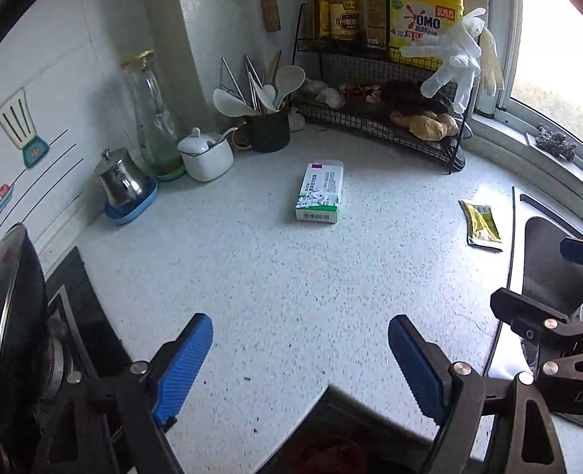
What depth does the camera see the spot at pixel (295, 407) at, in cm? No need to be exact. About 20 cm from the camera.
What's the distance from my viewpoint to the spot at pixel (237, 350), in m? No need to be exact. I'd estimate 0.25 m.
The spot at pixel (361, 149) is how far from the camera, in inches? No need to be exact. Maybe 18 in.
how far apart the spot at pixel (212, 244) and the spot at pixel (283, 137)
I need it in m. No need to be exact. Close to 0.26 m.
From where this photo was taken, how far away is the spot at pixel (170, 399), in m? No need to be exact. Somewhere near 0.06 m.
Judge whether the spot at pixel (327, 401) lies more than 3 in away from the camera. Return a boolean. true
